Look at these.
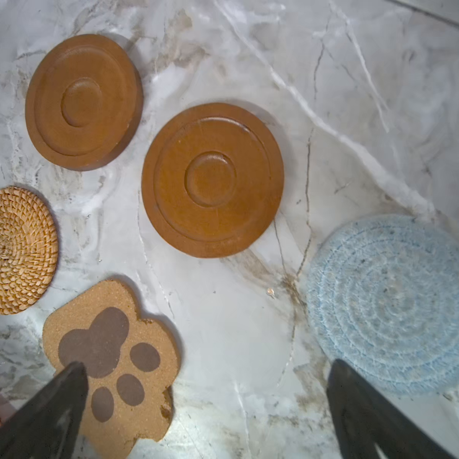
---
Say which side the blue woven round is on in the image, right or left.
Right
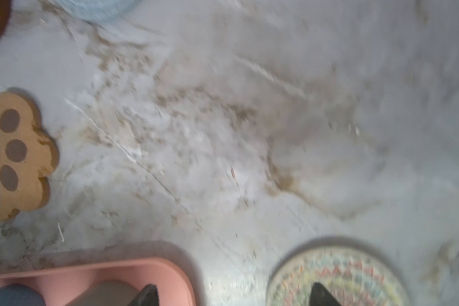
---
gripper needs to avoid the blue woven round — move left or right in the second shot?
Right
